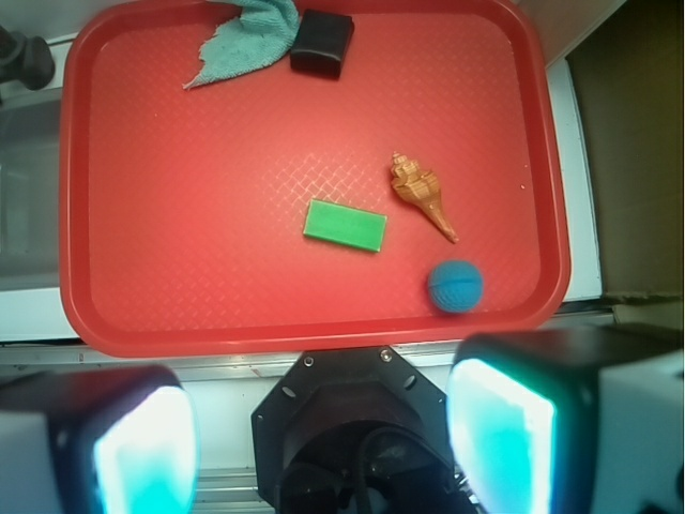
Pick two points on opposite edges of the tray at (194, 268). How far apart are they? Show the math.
Real size ≈ 40.7 cm
Edge pixels: (60, 178), (560, 178)
Apparent size = 560 - 60 = 500 px
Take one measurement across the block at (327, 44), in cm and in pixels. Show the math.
Real size ≈ 4.3 cm
Edge pixels: (296, 35), (347, 51)
Apparent size = sqrt((347 - 296)^2 + (51 - 35)^2) = 53 px
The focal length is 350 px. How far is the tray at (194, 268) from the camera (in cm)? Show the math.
Depth = focal length * real size / apparent size = 350 * 40.7 / 500 = 28.5 cm
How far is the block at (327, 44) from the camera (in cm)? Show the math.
Depth = focal length * real size / apparent size = 350 * 4.3 / 53 = 28.4 cm
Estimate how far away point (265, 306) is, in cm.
28.0
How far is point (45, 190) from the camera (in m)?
0.286
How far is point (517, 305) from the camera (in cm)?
28.5
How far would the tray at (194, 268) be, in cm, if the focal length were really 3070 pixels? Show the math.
Depth = focal length * real size / apparent size = 3070 * 40.7 / 500 = 249.9 cm
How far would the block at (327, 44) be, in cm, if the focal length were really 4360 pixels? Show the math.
Depth = focal length * real size / apparent size = 4360 * 4.3 / 53 = 353.7 cm
